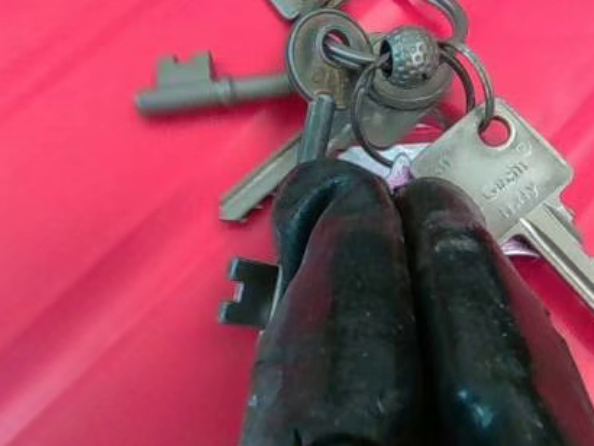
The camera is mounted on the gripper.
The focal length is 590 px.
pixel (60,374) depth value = 11cm
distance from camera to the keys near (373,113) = 12cm
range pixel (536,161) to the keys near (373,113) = 3cm
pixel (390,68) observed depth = 11cm
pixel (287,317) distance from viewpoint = 6cm
